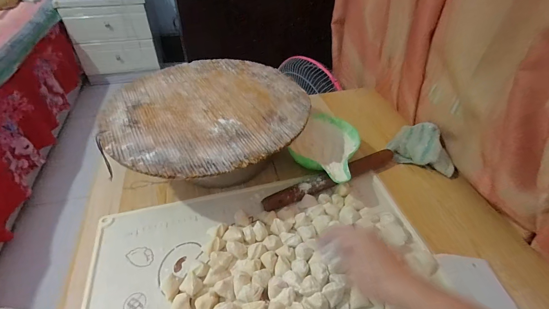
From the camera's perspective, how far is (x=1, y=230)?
100.5 centimetres

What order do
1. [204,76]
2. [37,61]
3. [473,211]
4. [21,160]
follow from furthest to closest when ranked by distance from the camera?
[37,61], [21,160], [204,76], [473,211]

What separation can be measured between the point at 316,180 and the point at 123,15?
1.691 meters

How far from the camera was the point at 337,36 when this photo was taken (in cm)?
93.1

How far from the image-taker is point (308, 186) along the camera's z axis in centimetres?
52.4

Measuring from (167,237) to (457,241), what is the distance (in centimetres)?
47.3

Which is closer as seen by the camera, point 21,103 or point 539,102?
point 539,102

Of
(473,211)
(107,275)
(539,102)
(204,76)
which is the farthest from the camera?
(204,76)

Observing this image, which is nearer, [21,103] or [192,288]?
[192,288]

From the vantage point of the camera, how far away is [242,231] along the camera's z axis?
18.72 inches

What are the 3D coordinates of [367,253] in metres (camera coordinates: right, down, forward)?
(0.113, 0.120, 0.359)

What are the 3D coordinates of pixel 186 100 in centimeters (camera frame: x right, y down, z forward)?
(-16.3, -9.9, 54.4)

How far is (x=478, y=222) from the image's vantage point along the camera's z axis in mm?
501

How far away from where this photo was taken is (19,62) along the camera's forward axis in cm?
119.8

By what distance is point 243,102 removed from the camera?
21.11 inches

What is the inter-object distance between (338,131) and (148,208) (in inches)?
15.49

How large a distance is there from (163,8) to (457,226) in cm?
223.1

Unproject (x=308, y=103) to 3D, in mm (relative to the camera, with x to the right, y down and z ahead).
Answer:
(62, -94, 544)

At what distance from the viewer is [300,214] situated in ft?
1.585

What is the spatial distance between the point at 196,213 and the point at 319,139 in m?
0.281

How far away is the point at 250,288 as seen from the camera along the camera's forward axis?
0.395 metres

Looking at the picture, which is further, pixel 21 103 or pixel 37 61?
pixel 37 61

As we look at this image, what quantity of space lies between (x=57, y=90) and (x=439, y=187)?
1684 mm
